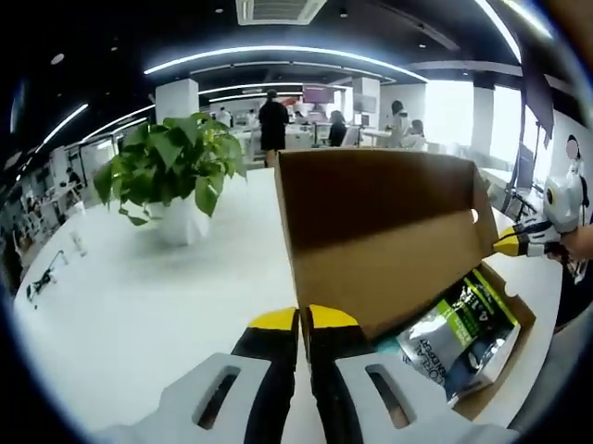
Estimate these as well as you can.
1. distance from camera to the potted green plant at 171,172 (feet)?
The camera is 0.9 ft from the potted green plant at 171,172.
2. the point at 439,104 further from lens than the point at 145,261
yes
3. Distance, the point at 197,354 to the potted green plant at 171,172 (feet)?
About 1.0 ft.
4. What's the depth of the point at 420,97 in this frame (feet)?
13.4 ft from the camera.
